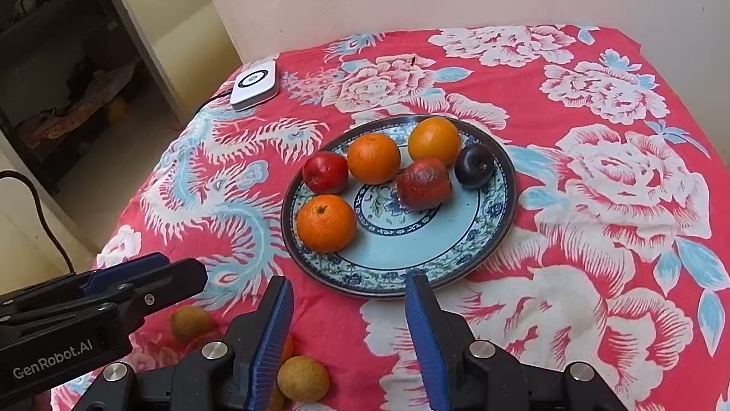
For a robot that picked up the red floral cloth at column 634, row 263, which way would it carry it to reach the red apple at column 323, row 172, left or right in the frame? left
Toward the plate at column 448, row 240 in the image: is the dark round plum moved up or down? down
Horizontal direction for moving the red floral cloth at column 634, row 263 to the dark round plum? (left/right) left
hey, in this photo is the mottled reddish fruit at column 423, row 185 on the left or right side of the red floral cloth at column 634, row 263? left
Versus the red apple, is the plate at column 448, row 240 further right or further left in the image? right
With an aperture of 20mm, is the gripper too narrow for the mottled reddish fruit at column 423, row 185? yes
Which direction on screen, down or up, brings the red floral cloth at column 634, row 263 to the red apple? up
